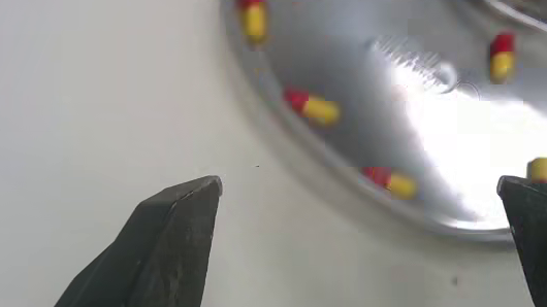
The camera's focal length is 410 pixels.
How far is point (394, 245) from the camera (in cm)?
15.0
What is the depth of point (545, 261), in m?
0.081
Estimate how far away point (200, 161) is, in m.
0.162
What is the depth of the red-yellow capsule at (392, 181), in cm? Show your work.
Real size: about 2.2 cm
Endpoints: (364, 168), (416, 193)
Size in pixels = sqrt((416 - 364)^2 + (193 - 168)^2) = 58 px
Depth = focal length * real size / size in pixels = 410 * 2.2 / 58 = 15.6 cm
